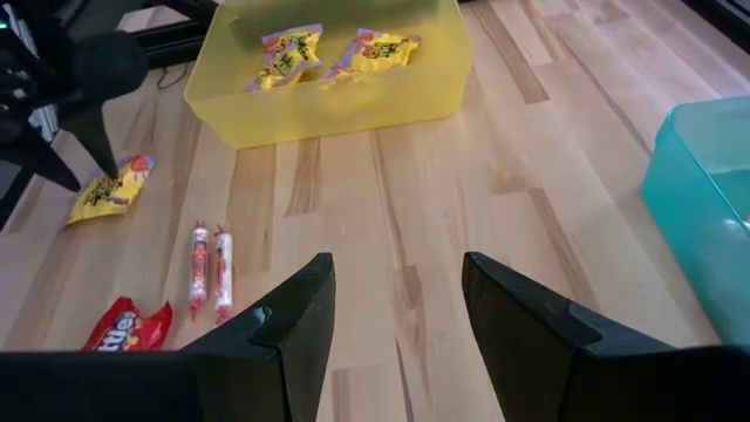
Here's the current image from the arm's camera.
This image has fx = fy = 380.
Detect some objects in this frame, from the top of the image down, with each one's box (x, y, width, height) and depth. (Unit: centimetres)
- yellow plastic bin: [184, 0, 289, 149], 33.1 cm
- yellow candy bag: [261, 23, 62, 44], 42.3 cm
- yellow candy bag: [323, 28, 98, 49], 42.4 cm
- yellow candy bag: [245, 45, 63, 46], 39.4 cm
- teal plastic bin: [642, 97, 108, 246], 21.8 cm
- wrapped candy roll: [190, 220, 19, 100], 28.3 cm
- wrapped candy roll: [216, 226, 17, 99], 30.6 cm
- red candy bag: [82, 297, 90, 55], 26.4 cm

